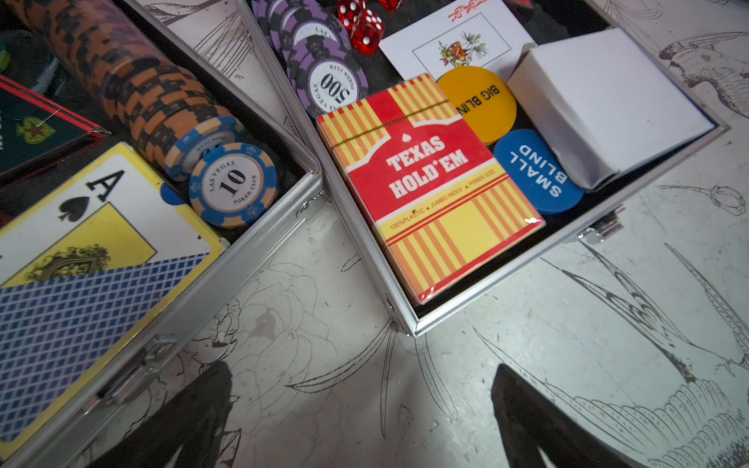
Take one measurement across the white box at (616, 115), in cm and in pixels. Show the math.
Actual span ≈ 7.1 cm
Opposite edges: (566, 40), (648, 161)
Span in pixels = √((648 − 566)² + (161 − 40)²) = 146 px
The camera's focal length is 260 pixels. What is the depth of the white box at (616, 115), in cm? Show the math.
Depth = focal length × actual span / span in pixels = 260 × 7.1 / 146 = 12.6 cm
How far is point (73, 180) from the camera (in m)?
0.108
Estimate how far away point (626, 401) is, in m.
0.126
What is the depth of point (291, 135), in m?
0.127
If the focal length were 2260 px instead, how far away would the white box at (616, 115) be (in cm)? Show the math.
Depth = focal length × actual span / span in pixels = 2260 × 7.1 / 146 = 109.9 cm
